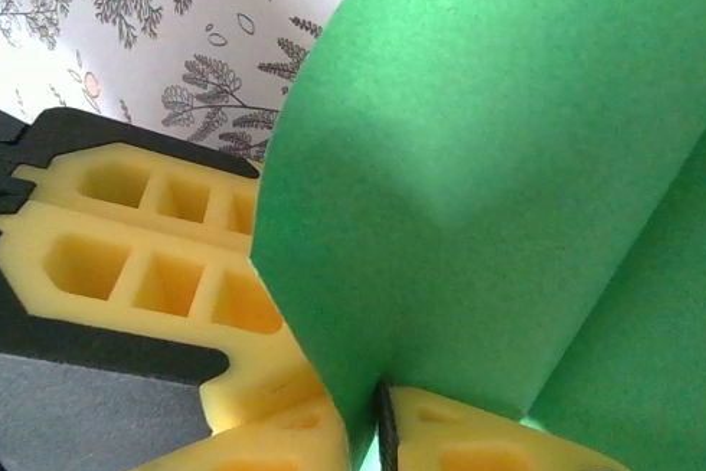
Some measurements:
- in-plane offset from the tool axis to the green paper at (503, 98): Right by 1.5 cm and up by 5.5 cm
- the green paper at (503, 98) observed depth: 6.3 cm
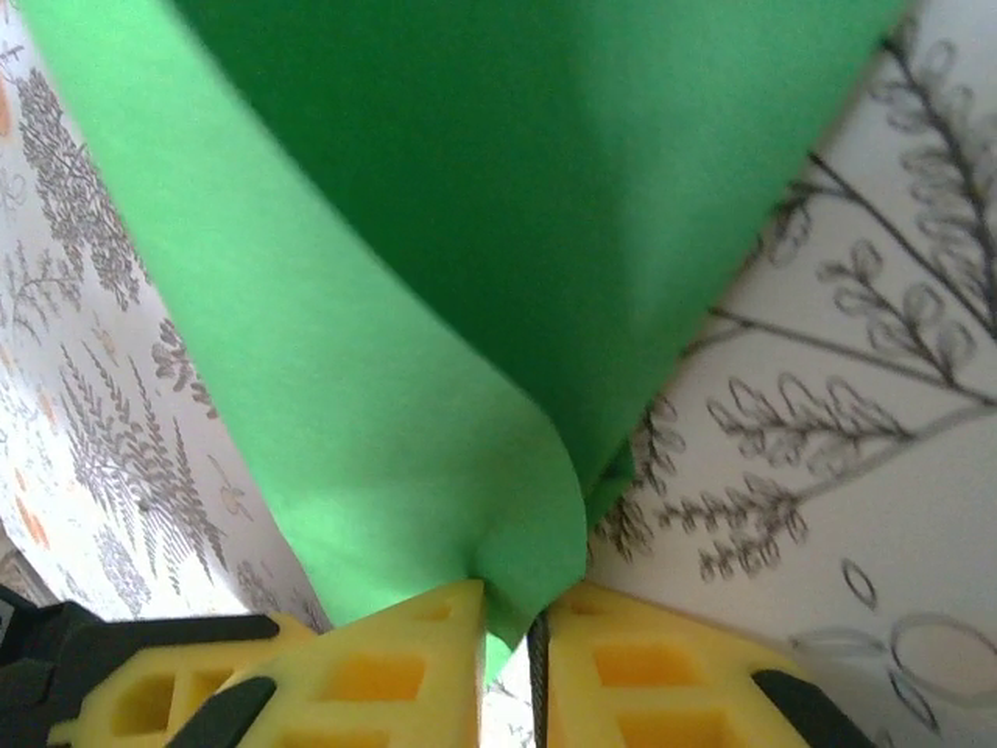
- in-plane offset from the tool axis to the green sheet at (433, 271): Left by 0.9 cm and up by 5.2 cm
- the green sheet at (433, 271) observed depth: 7.2 cm
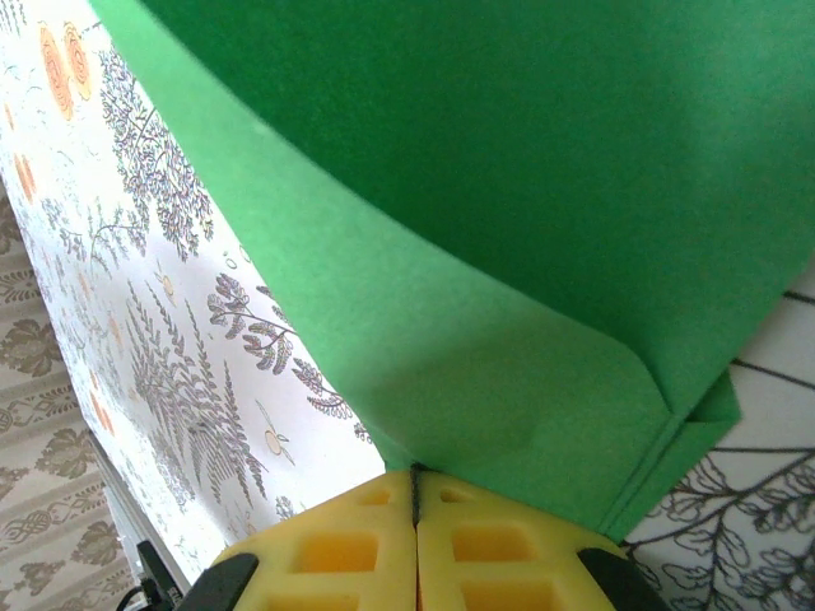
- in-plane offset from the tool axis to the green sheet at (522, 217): Right by 1.2 cm and up by 5.6 cm
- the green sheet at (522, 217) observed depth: 5.9 cm
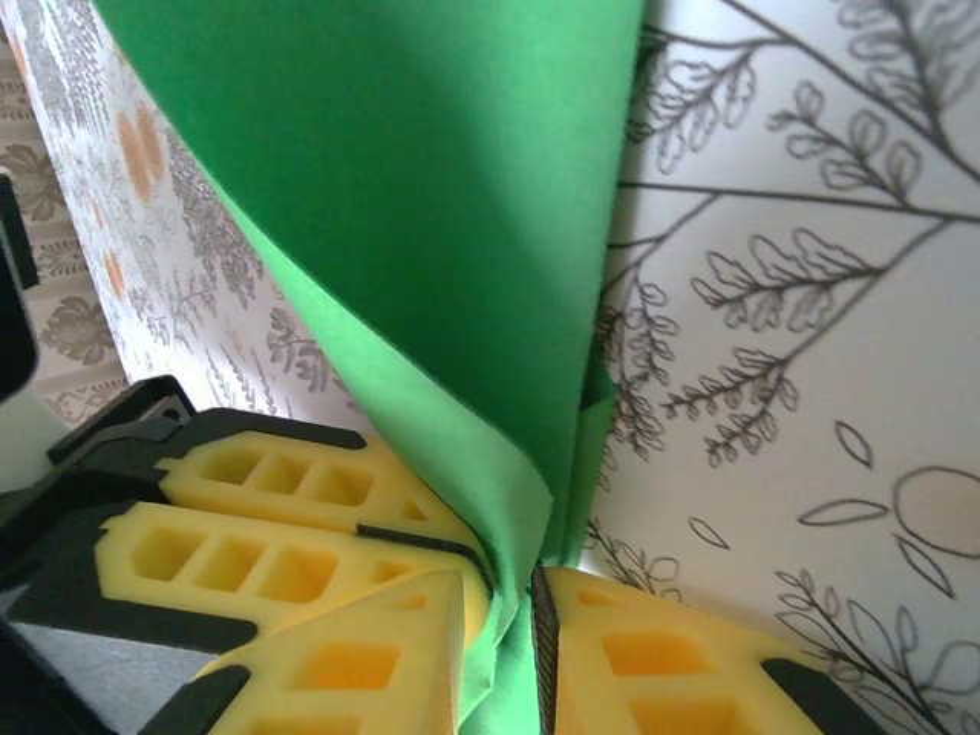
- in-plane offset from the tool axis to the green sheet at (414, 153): Left by 1.3 cm and up by 6.3 cm
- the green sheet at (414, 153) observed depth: 8.8 cm
